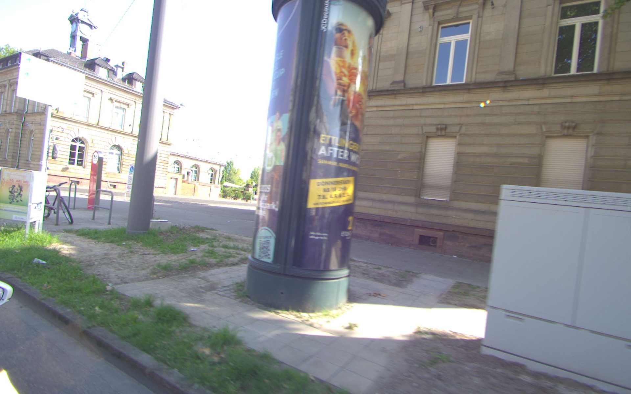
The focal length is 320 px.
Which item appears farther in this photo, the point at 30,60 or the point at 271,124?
the point at 30,60

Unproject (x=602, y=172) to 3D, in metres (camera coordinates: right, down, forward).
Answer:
(7.75, -0.88, 8.82)

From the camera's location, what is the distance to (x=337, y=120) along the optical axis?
4217 millimetres

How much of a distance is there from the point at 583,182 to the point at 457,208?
335 centimetres

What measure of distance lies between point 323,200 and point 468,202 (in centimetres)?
792

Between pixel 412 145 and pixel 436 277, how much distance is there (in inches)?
236

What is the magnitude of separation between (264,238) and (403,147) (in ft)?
28.0

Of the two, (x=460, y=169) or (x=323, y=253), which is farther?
(x=460, y=169)

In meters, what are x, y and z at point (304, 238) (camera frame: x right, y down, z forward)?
(-0.15, 0.39, 4.11)

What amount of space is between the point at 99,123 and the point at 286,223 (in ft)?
118

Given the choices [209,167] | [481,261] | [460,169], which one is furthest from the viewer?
[209,167]

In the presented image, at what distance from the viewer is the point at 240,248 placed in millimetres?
7539

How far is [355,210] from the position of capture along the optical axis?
4.56 m

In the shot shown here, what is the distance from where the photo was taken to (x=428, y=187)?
37.6 feet

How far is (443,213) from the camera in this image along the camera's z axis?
426 inches

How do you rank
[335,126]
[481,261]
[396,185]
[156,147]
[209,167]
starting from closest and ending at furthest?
[335,126] → [156,147] → [481,261] → [396,185] → [209,167]

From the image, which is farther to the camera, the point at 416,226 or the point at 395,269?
the point at 416,226

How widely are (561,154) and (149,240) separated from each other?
11.3 metres

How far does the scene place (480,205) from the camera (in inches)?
406

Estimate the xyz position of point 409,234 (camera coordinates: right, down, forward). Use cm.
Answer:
(323, 96, 1132)

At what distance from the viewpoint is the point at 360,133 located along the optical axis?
4553 mm

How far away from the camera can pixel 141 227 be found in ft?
23.7

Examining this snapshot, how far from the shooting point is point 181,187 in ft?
135
